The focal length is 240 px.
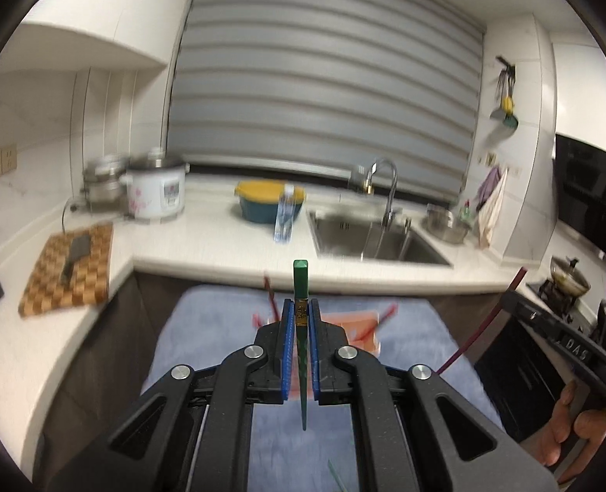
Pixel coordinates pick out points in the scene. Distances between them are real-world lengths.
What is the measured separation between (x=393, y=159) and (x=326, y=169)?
0.370 metres

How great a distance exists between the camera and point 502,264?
905 millimetres

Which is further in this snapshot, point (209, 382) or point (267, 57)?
point (267, 57)

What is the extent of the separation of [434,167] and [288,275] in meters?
1.079

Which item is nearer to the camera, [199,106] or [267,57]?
[267,57]

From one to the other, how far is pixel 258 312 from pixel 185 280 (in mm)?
241

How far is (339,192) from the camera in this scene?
47.82 inches

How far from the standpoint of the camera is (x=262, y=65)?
858 mm

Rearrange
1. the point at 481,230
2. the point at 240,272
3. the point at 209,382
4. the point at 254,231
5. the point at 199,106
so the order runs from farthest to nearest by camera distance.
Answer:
the point at 481,230
the point at 199,106
the point at 254,231
the point at 240,272
the point at 209,382

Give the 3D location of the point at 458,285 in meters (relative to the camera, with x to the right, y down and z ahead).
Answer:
(0.567, 0.145, 0.728)

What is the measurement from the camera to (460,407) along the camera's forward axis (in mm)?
46

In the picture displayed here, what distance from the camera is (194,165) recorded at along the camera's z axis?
107.7 centimetres

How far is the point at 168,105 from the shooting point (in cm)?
87.5

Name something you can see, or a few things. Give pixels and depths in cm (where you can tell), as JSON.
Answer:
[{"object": "tray", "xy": [363, 321], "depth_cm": 38.8}, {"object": "green chopstick", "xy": [300, 279]}]

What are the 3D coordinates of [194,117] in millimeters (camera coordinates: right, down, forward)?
(-518, -613, 933)

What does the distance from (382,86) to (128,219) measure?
129.0cm

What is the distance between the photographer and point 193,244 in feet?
2.238

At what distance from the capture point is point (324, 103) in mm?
974
